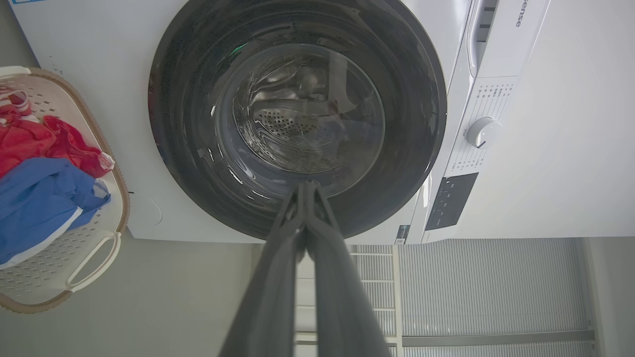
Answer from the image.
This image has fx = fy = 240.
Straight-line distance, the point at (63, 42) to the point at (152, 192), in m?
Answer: 0.315 meters
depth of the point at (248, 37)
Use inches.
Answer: 14.2 inches
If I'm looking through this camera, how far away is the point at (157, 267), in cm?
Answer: 76.5 centimeters
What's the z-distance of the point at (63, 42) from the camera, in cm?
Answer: 37.9 centimeters
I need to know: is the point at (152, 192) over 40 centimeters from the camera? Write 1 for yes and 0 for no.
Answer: 1
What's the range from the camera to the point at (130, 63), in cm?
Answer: 39.5 centimeters
